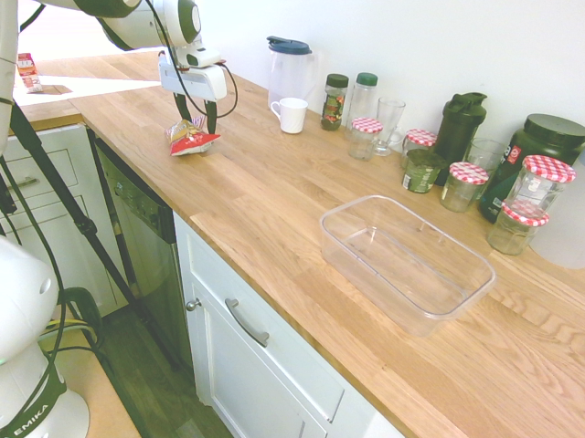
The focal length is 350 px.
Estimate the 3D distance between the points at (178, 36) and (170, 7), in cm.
4.9
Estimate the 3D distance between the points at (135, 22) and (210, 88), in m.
0.194
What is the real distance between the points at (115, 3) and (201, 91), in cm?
50.7
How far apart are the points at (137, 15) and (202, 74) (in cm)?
17.4
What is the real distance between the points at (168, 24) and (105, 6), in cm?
37.1
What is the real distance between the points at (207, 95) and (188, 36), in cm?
15.0
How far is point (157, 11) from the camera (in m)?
0.655
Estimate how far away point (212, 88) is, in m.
0.803
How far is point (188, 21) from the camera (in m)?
0.675
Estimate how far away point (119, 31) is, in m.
0.661
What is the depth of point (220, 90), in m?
0.817
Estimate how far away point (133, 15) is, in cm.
65.5
